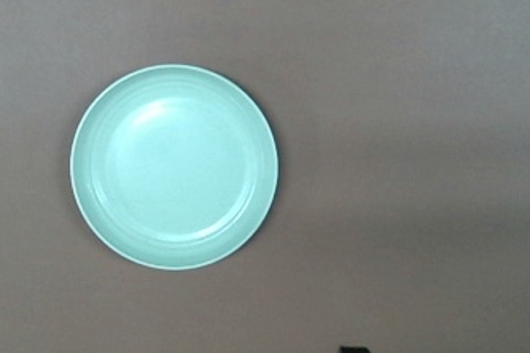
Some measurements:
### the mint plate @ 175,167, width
20.2 centimeters

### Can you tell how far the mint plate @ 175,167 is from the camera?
61.5 centimeters

